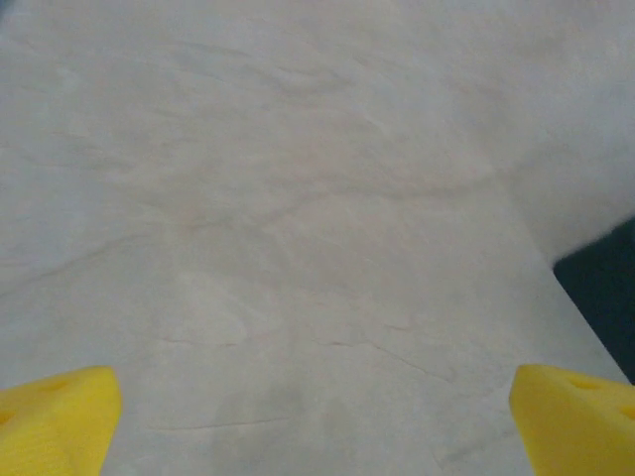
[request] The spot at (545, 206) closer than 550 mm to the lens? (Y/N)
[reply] Y
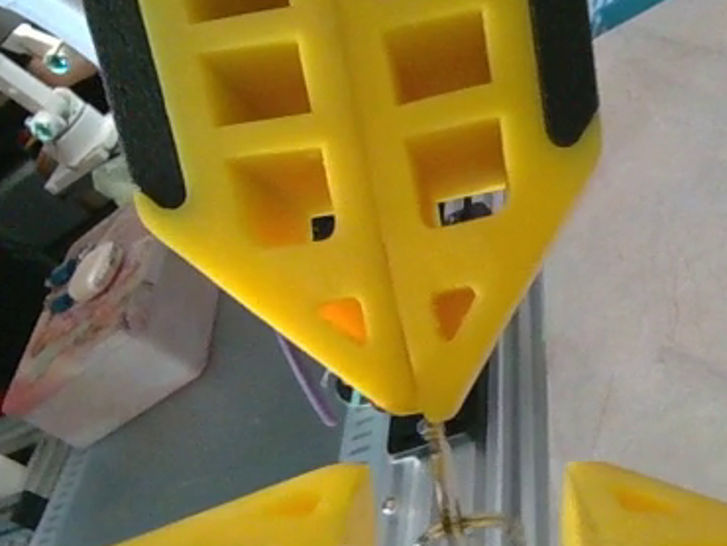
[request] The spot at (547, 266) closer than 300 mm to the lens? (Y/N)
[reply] N
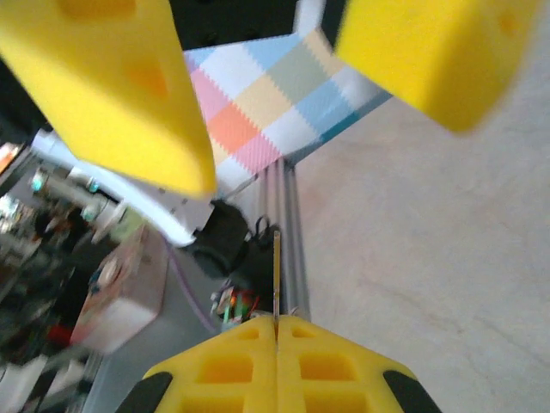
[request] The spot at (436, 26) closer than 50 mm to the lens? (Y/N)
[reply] N
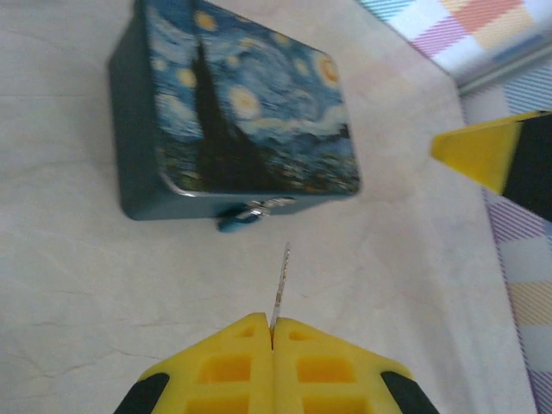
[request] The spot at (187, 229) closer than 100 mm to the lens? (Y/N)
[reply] N
